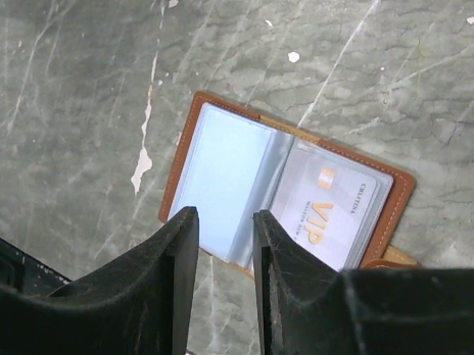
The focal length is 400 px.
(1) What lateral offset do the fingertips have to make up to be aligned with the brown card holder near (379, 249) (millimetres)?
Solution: Roughly 80 mm to the right for the brown card holder near (379, 249).
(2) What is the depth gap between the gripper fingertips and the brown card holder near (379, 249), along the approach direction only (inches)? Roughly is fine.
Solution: 1 in more.
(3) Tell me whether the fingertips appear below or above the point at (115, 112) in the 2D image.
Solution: In the 2D image, the fingertips are below the point at (115, 112).
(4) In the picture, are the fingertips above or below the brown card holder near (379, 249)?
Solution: In the picture, the fingertips are above the brown card holder near (379, 249).
